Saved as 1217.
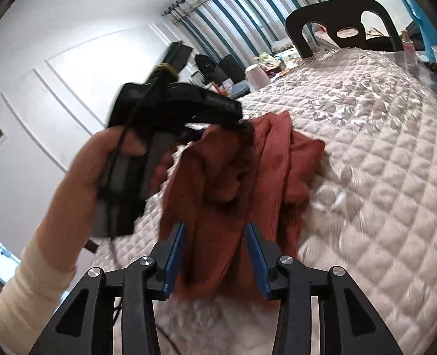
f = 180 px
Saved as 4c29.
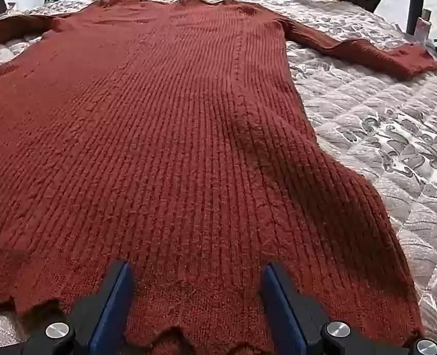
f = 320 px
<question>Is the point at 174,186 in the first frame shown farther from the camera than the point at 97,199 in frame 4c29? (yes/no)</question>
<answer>Yes</answer>
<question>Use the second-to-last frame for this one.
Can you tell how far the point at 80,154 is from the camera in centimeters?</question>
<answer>11 cm</answer>
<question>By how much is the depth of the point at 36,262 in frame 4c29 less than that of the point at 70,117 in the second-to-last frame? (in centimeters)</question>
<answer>106 cm</answer>
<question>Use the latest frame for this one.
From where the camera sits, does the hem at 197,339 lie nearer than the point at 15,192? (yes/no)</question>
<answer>Yes</answer>
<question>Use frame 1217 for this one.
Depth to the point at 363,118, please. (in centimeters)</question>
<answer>17 cm</answer>
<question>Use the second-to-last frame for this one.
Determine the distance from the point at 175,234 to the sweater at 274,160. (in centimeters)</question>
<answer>14 cm</answer>
